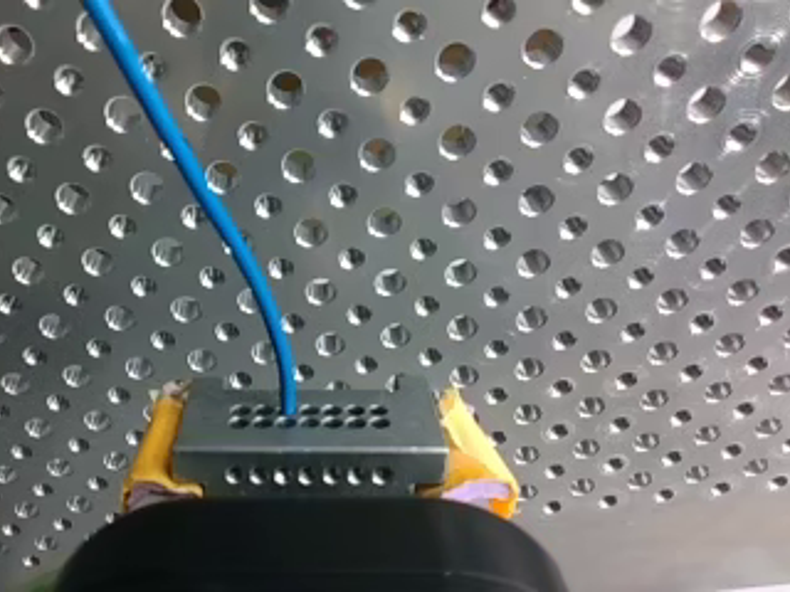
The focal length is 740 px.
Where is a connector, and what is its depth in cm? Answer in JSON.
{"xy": [312, 457], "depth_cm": 11.1}
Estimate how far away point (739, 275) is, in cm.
21.3
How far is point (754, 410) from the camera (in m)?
0.247
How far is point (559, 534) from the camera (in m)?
0.287
